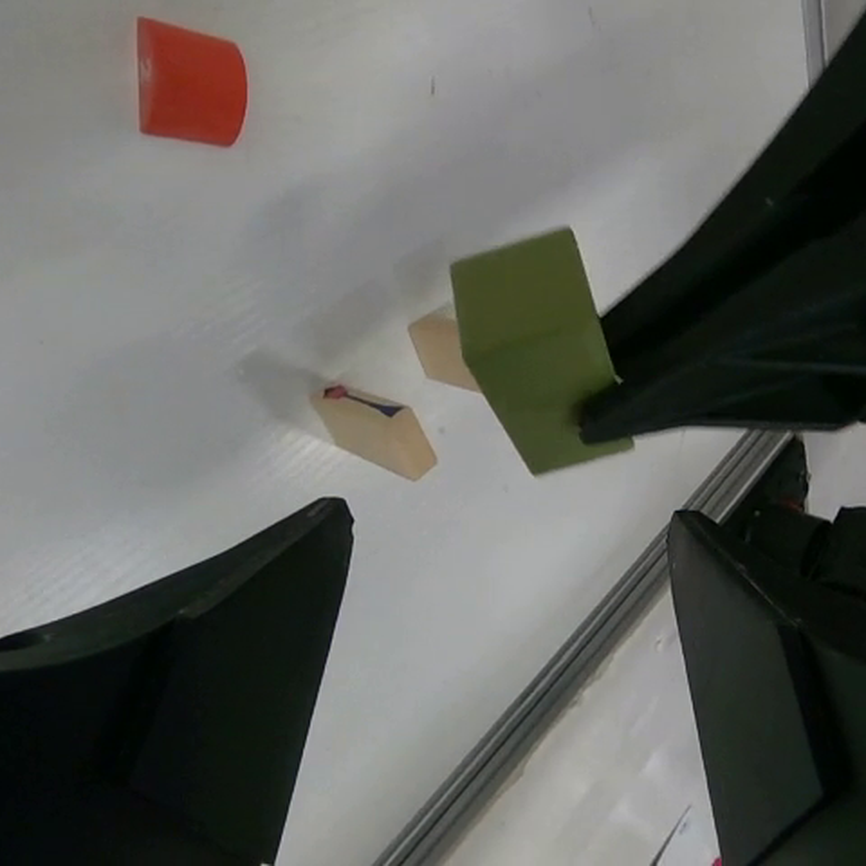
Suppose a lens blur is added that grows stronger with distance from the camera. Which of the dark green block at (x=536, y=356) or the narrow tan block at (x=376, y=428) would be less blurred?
the dark green block

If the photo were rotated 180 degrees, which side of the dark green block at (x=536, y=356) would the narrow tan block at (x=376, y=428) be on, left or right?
right

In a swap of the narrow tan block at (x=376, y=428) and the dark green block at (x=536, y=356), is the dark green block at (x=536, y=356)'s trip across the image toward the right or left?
left

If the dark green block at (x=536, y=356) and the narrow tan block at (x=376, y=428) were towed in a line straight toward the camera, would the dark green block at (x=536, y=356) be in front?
yes

